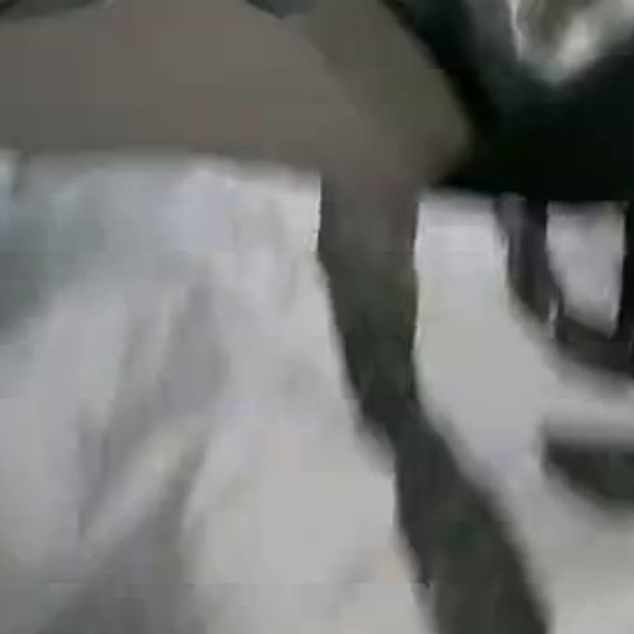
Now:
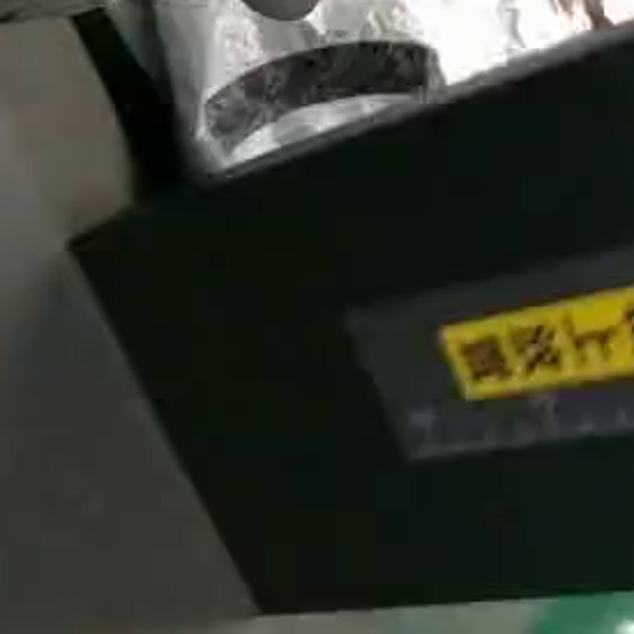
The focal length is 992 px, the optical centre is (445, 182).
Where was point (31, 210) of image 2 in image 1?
[395, 164]
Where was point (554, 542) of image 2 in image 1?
out of view
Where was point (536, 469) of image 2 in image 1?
out of view
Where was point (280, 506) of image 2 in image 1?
out of view
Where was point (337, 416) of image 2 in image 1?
out of view
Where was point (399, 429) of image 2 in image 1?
out of view
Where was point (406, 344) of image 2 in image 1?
out of view
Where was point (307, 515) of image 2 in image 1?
out of view
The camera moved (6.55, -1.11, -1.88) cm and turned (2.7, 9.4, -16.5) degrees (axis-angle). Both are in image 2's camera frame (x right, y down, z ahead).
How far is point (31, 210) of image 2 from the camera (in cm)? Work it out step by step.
Same point in image 1: (395, 164)
Lens distortion: small
Corrected for the turn = (395, 164) rotated by (-2.7, -9.4, 16.5) degrees = (232, 173)
Parallax in x = 232 - 31 = 201 px
Pixels from centre = 232 - 445 = -213 px
Depth = (focal length * move right - pixels from centre * move ahead) / parallax = (992 * 6.55 - (-213) * (-1.88)) / 201 = (6497.6 - 400.44) / 201 = 6097.16 / 201 = 30.3 cm
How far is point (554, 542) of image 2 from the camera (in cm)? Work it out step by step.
Same point in image 1: out of view, so can't triangulate
Estimated depth ≈ 26.6 cm
